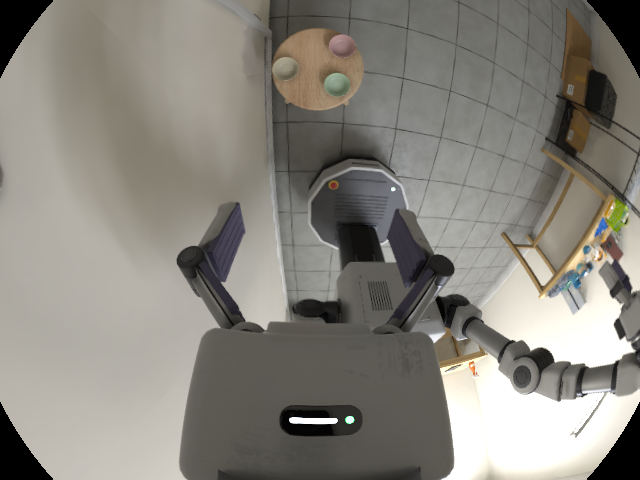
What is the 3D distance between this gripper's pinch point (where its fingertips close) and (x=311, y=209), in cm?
99.4

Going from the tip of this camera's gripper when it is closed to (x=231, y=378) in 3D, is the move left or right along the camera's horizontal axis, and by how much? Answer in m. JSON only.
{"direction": "left", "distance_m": 0.020}

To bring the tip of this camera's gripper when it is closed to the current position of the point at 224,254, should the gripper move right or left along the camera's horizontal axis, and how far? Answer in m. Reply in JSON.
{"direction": "left", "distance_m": 0.048}

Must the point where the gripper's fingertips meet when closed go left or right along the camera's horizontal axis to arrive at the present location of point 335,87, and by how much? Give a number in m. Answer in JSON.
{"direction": "right", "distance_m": 0.050}

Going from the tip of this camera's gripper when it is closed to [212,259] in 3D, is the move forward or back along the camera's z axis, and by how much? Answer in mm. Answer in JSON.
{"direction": "back", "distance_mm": 40}

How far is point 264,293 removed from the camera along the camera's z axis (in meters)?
1.122

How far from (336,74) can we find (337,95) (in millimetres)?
70

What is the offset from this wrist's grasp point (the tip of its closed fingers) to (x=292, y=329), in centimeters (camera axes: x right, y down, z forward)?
(-0.7, 4.0, -7.5)

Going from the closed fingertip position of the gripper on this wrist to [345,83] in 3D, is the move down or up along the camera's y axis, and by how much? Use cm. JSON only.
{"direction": "up", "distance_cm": 47.5}

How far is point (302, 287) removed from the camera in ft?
6.555

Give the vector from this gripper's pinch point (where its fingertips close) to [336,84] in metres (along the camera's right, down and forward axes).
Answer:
(0.053, -0.474, 0.420)

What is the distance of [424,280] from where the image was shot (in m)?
0.087

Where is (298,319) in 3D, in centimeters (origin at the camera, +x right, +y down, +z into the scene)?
(-5.5, 20.5, 52.9)

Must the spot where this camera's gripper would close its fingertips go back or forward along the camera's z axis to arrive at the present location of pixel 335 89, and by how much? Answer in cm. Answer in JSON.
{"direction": "forward", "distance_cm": 43.1}

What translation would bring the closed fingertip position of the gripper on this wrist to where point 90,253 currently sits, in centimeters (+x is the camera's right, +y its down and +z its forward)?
(-25.8, 2.9, 0.9)

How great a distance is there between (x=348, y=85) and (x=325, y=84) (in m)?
0.070

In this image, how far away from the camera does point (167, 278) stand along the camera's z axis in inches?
12.17

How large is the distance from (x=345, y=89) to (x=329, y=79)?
0.060m

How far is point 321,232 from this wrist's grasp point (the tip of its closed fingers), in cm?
108.6

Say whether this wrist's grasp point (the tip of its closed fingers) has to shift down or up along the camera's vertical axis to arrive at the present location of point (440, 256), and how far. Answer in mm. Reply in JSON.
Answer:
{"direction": "down", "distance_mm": 22}
